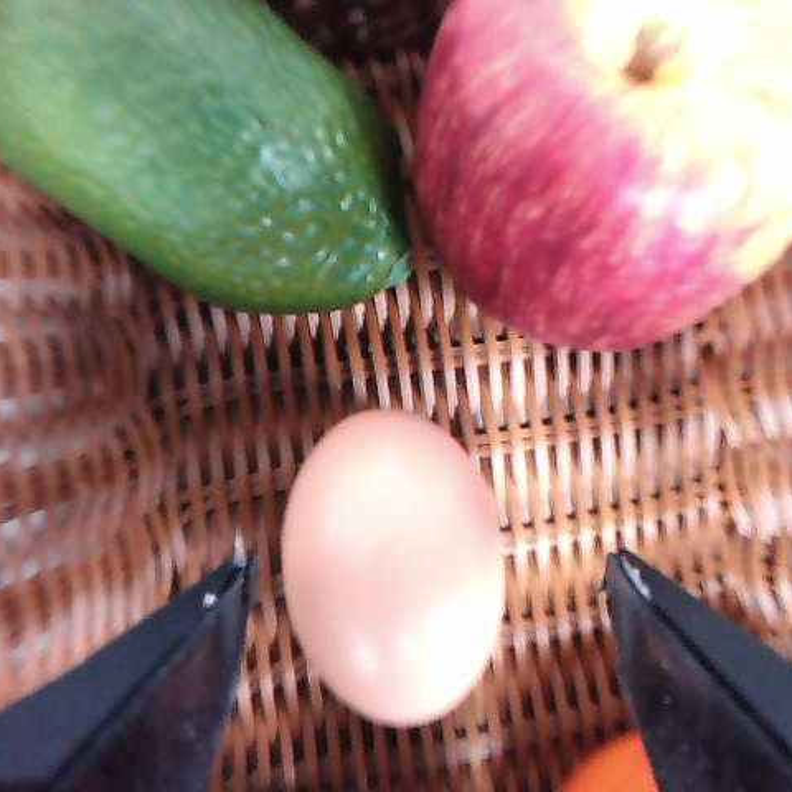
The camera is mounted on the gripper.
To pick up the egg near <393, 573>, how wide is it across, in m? That'd be about 0.042 m.
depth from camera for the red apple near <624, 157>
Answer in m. 0.104 m from the camera.
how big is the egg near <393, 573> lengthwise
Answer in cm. Looks like 5.9 cm.
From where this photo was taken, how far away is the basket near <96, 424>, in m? It's about 0.153 m away.
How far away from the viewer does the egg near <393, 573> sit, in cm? The egg near <393, 573> sits about 13.4 cm away.
